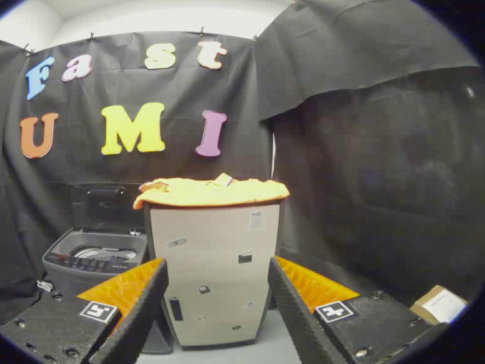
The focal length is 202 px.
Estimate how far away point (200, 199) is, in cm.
48.7
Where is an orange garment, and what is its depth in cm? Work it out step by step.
Location: (210, 193)
Opposite edges: (137, 195), (285, 185)
Apparent size = √((285 − 137)² + (195 − 185)²) = 148 px
Physical size ≈ 39.4 cm
Depth = focal length × physical size / apparent size = 202 × 39.4 / 148 = 53.8 cm
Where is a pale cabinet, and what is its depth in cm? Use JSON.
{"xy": [215, 273], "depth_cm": 54.7}
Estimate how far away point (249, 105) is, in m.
1.10
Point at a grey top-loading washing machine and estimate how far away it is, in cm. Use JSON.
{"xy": [94, 261], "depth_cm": 51.9}
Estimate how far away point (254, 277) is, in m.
0.58
